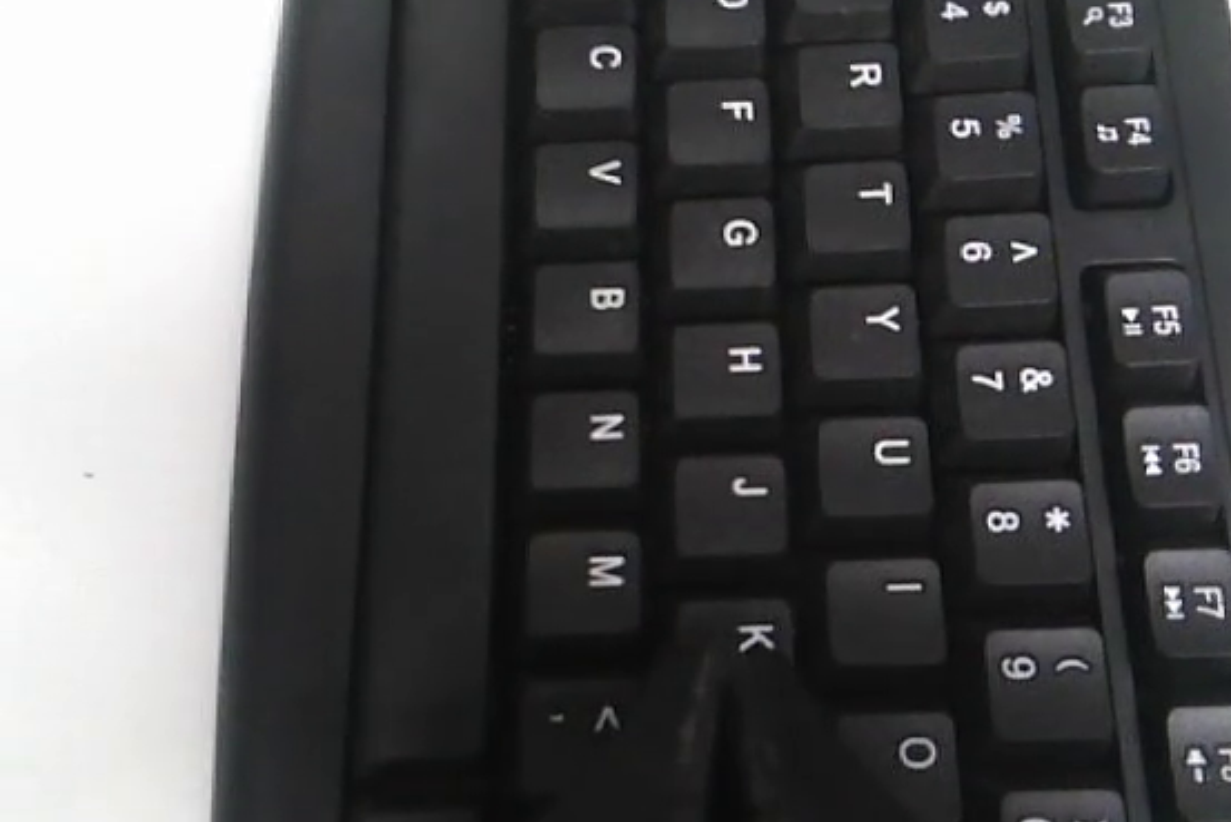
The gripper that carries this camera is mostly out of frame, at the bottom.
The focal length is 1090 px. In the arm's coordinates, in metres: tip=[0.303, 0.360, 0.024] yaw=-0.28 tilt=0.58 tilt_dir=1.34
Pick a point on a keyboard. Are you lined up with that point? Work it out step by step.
Keyboard: pixel (829, 328)
Spot straight below the gripper: (724, 783)
Error right in the image ≈ 0.014 m
Error up in the image ≈ 0.060 m
Image right, in the arm's axes = (cos(yaw), sin(yaw)) = (cos(-0.28), sin(-0.28)) = (0.961, -0.276)
Image up, in the arm's axes = (-sin(yaw), cos(yaw)) = (0.276, 0.961)
Move = error right * image right + error up * image up = 0.014 * (0.961, -0.276) + 0.060 * (0.276, 0.961) = (0.030, 0.054) m
New position = tip + move = (0.303, 0.360) + (0.030, 0.054) = (0.333, 0.414) m
Length of the move = sqrt(0.030^2 + 0.054^2) = 0.062 m
Lined up (within 0.02 m)? 0.062 >= 0.02, so no
